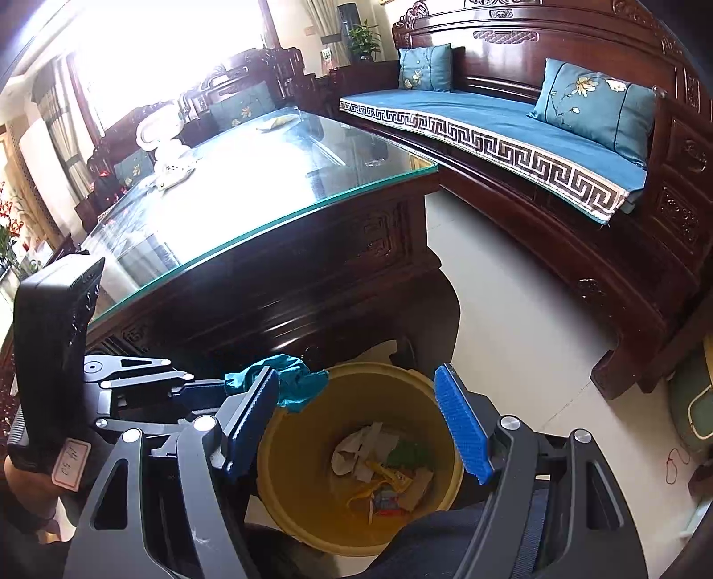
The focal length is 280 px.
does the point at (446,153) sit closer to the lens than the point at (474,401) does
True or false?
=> false
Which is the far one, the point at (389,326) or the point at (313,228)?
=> The point at (389,326), it's more distant.
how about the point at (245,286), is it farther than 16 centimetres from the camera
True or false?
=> true
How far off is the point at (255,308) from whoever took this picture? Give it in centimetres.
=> About 32.8 centimetres from the camera.
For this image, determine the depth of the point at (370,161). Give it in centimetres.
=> Around 30.2 centimetres.
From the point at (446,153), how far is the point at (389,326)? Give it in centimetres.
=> My estimate is 70.0 centimetres.
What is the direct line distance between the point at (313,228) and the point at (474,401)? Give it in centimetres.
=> roughly 22.5 centimetres
